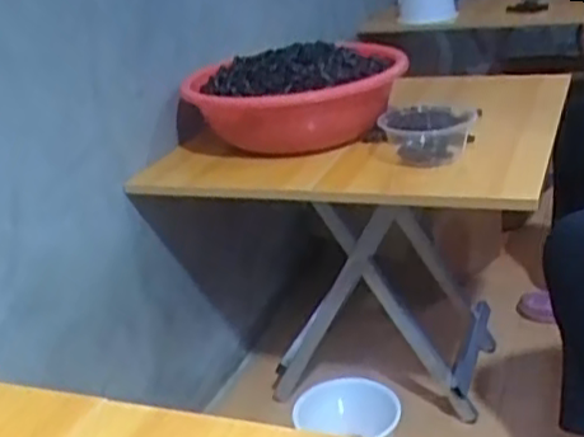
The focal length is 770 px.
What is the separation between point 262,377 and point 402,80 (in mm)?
642

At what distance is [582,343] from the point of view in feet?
3.409

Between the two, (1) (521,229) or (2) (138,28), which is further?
(1) (521,229)

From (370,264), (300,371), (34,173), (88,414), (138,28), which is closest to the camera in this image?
(88,414)

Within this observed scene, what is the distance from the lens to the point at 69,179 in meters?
1.074

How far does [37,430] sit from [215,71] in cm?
90.2

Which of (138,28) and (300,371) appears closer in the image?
(138,28)

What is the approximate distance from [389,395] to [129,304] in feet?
1.488

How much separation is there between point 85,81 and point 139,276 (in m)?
0.367

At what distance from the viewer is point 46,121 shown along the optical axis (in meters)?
0.997

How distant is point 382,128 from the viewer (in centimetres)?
114.3

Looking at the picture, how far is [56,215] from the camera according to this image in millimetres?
1061

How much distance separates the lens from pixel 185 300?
1.396 meters

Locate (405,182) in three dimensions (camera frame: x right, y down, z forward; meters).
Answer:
(0.171, -0.055, 1.165)

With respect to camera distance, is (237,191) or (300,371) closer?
(237,191)

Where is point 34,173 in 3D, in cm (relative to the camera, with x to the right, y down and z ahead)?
(-33.6, -5.9, 100.2)

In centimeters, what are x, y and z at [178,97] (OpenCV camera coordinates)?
(-18.8, -20.2, 127.7)

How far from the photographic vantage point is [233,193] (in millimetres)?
1208

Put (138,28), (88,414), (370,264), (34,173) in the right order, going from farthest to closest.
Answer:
(370,264)
(138,28)
(34,173)
(88,414)

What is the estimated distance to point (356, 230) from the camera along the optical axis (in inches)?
51.46

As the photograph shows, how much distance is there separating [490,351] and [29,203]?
100.3 centimetres

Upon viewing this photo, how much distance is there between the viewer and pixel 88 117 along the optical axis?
107.2cm

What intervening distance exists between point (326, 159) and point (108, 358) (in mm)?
456
